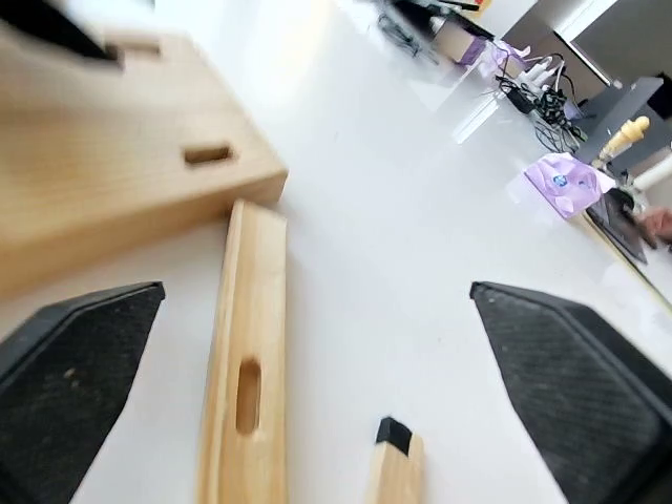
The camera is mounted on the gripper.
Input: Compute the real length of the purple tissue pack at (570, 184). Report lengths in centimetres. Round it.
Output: 12 cm
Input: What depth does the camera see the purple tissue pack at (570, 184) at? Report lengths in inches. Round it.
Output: 22 in
